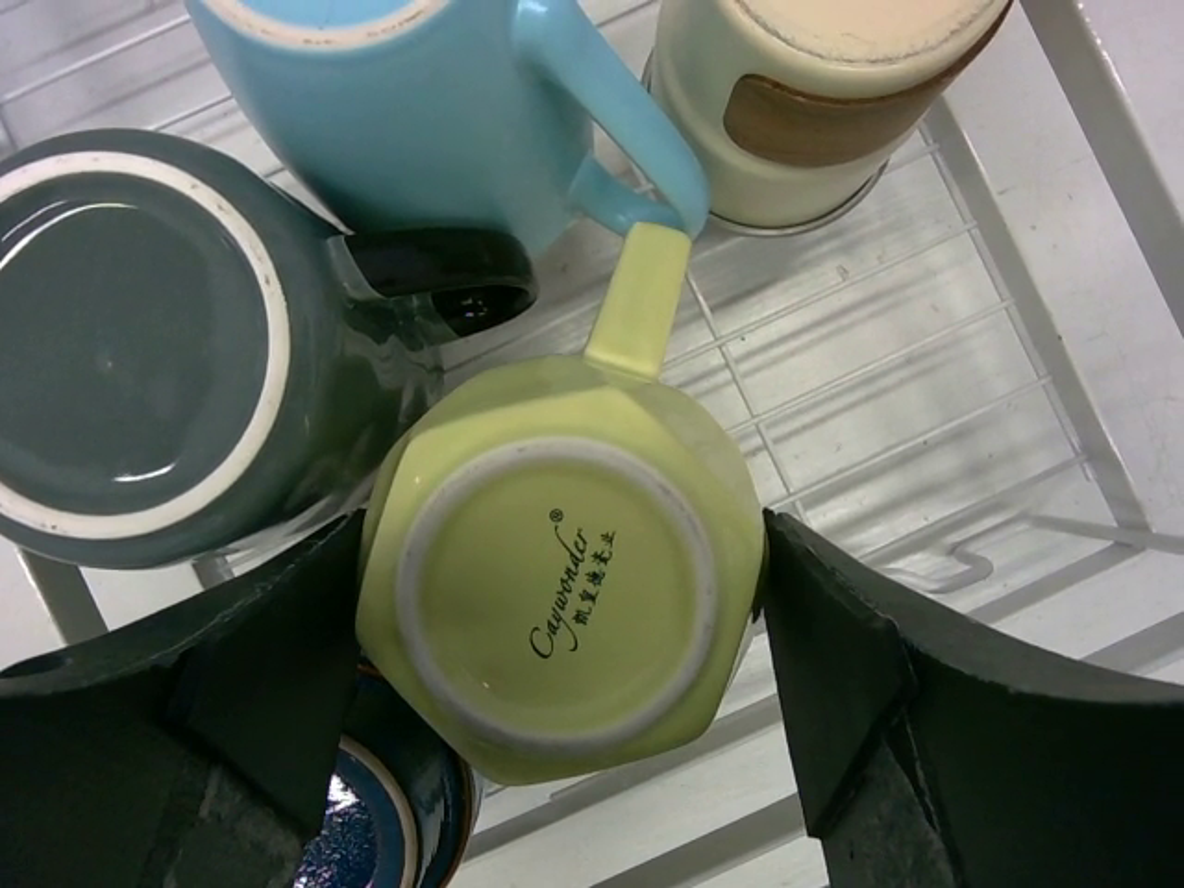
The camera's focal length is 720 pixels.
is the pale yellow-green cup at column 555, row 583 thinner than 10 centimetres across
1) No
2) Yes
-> 2
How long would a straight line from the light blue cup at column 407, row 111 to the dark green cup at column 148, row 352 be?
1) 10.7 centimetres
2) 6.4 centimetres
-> 2
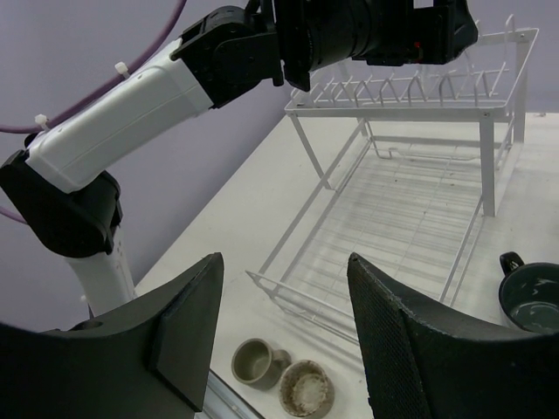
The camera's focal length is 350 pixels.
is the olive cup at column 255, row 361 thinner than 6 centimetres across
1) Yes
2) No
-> 2
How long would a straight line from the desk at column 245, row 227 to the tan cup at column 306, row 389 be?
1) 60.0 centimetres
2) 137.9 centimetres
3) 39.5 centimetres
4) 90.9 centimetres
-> 3
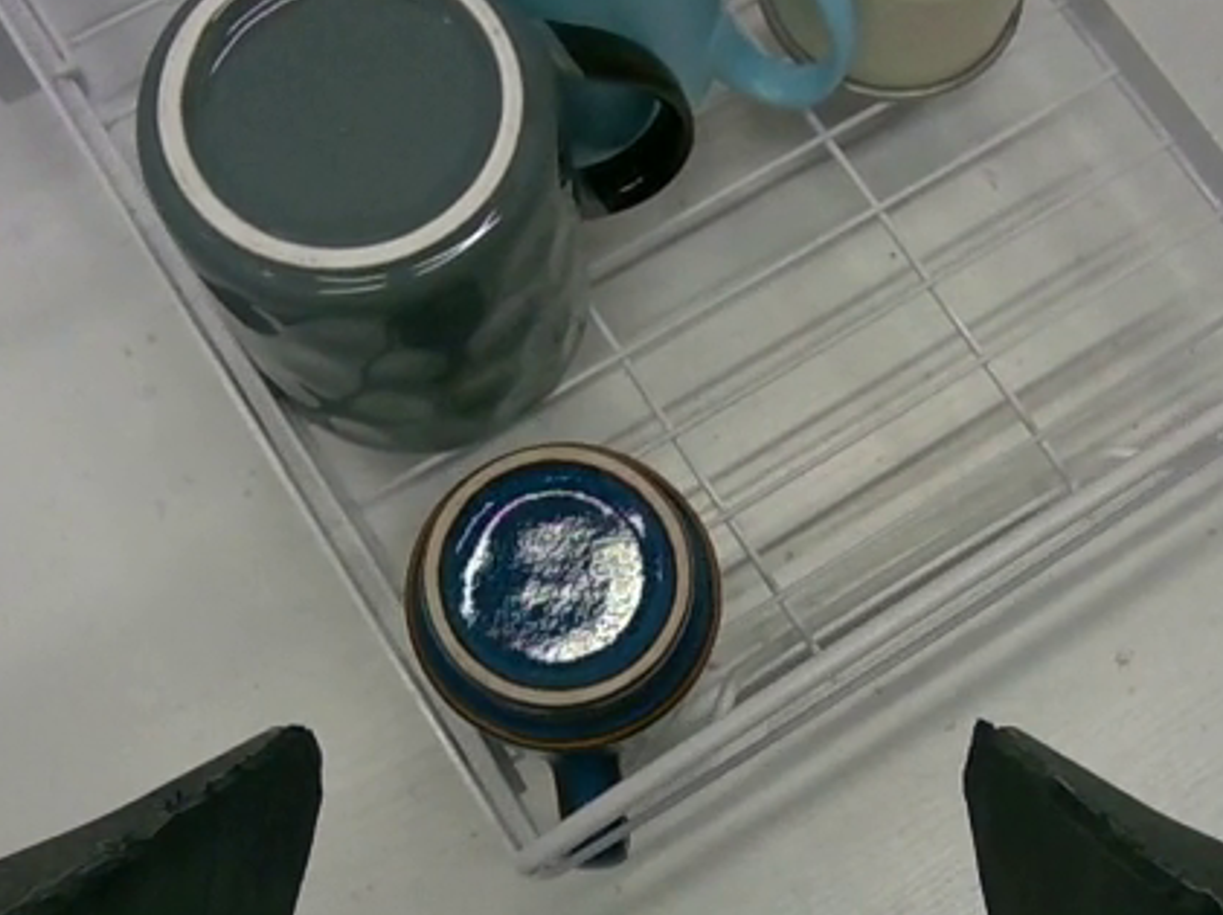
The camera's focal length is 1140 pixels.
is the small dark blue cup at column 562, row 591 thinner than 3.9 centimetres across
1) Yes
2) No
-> 2
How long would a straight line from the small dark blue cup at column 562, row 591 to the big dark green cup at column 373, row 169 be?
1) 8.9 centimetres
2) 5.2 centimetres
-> 1
